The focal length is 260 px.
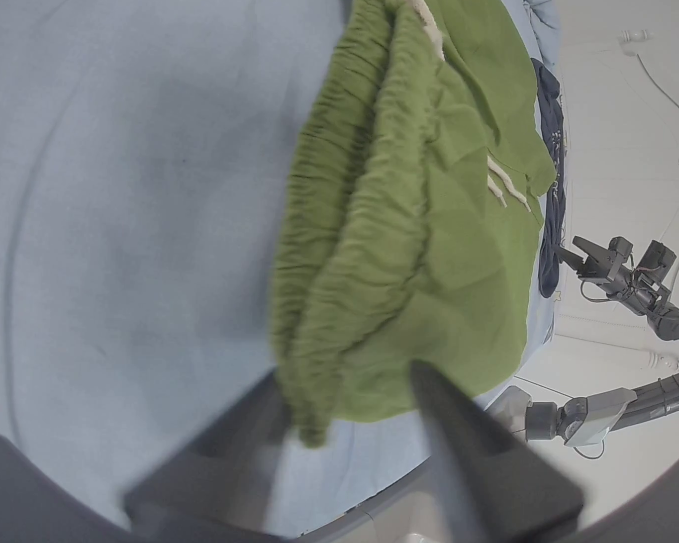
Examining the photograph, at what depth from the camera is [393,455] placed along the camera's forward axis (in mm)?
178

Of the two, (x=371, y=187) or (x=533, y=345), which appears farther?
(x=533, y=345)

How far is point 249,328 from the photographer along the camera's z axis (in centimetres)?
9.3

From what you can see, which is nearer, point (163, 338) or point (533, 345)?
point (163, 338)

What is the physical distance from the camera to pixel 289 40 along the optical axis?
79 millimetres

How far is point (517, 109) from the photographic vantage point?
21.7cm

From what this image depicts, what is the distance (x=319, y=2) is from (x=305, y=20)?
0.016m

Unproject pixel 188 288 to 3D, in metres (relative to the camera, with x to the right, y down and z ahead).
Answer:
(-0.049, 0.006, 0.077)

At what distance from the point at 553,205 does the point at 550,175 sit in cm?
22.8

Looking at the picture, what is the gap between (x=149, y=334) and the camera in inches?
2.77

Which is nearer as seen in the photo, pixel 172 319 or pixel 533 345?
pixel 172 319

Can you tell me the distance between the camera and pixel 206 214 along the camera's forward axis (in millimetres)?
77

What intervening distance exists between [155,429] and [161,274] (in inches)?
2.22

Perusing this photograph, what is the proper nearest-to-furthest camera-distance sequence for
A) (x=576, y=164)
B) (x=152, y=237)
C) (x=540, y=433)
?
(x=152, y=237)
(x=540, y=433)
(x=576, y=164)

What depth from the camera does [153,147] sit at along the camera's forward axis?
0.203 ft

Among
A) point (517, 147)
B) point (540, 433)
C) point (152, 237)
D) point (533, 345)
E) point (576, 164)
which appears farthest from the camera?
point (576, 164)

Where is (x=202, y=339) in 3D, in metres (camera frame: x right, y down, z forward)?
(-0.047, 0.024, 0.082)

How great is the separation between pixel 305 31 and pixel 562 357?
1.086 m

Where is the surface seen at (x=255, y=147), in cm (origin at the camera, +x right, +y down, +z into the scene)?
(-3.0, -4.3, 8.3)

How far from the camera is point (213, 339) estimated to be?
0.085 metres

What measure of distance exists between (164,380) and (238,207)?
0.210ft

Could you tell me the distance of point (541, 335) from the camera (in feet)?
2.239

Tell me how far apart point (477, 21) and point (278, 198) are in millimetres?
214
